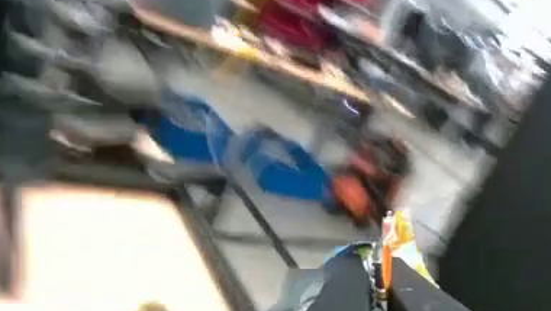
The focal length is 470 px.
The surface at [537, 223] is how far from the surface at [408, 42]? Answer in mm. About 2760 millimetres apart.
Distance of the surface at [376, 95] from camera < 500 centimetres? Yes
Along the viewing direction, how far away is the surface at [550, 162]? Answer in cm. 199.1 centimetres, roughly.
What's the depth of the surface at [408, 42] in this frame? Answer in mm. Somewhere near 4370 millimetres.
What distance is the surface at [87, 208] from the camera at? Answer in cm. 56.1 centimetres.
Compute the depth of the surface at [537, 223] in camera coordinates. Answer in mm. About 1959 millimetres.
